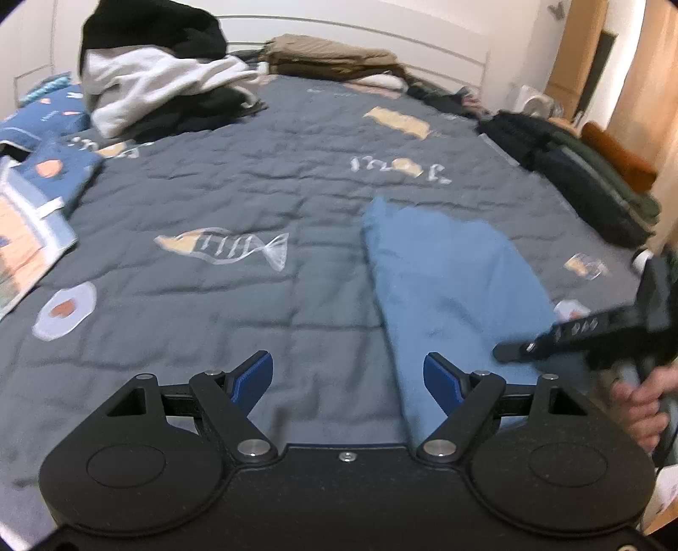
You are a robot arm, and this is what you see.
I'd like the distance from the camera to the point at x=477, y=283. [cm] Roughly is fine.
28 cm
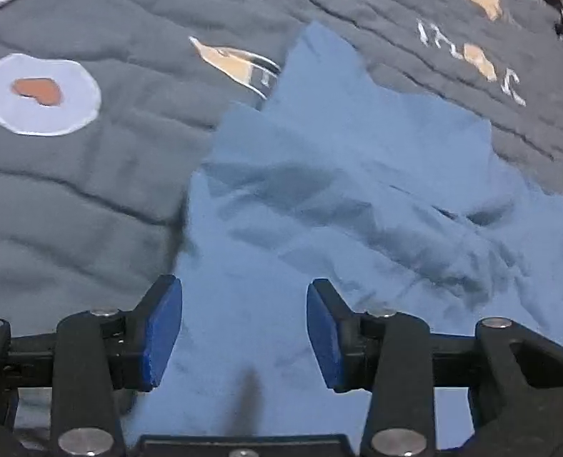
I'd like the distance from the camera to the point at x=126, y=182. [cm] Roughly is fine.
25 cm
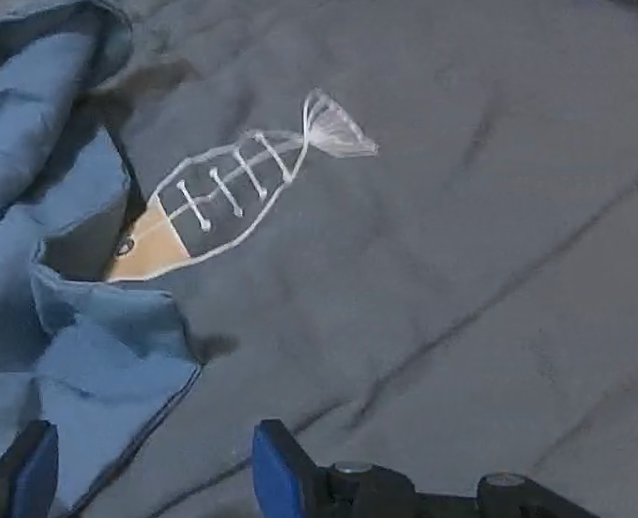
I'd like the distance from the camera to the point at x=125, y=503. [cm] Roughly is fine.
21 cm
